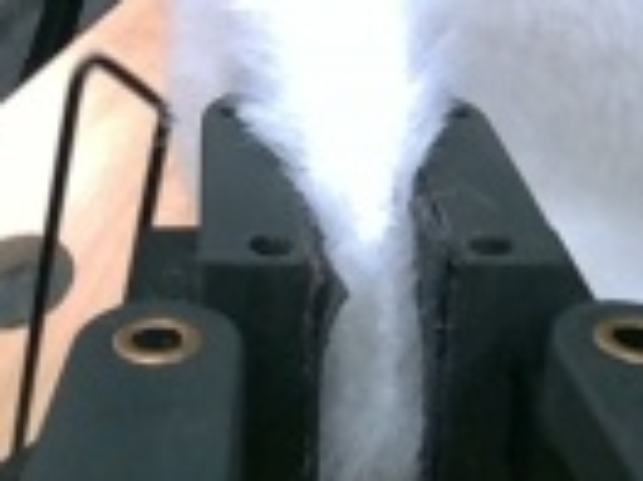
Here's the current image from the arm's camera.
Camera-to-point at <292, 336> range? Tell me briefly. Maybe 3 in.
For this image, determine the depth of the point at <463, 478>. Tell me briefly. Roughly 3 in from the viewpoint.
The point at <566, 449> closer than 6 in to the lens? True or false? true
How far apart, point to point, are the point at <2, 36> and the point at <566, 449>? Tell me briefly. Estimated: 63 in.
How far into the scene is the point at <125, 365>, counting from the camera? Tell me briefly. 3 in from the camera.
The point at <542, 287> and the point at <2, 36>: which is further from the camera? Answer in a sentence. The point at <2, 36>, it's more distant.
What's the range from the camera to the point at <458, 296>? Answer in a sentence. The camera is 3 in from the point at <458, 296>.
